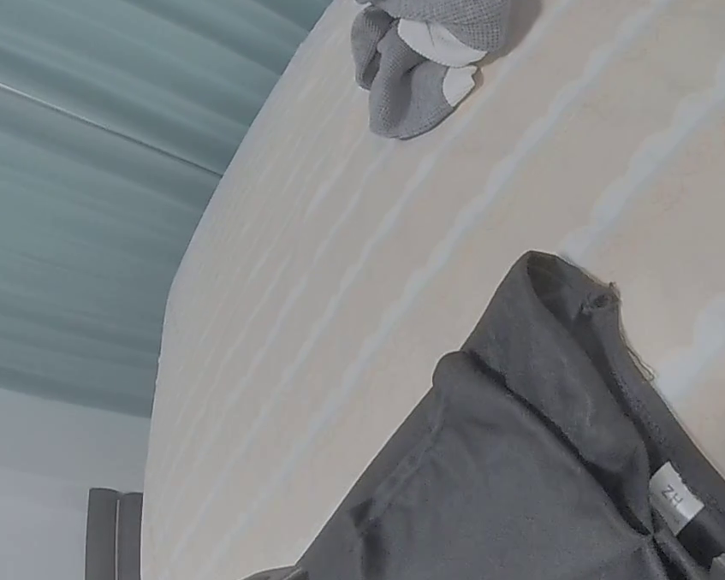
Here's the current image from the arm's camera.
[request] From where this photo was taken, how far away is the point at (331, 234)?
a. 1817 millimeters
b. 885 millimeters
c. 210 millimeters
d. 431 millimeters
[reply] d
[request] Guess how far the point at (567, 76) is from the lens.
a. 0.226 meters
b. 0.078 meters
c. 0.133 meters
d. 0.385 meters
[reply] a
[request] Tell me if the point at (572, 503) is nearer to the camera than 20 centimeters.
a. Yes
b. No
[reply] a
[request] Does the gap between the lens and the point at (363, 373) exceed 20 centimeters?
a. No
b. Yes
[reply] b
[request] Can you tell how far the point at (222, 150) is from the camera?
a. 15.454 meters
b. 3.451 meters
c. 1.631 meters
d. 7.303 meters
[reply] c
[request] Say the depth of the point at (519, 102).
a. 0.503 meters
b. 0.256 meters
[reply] b
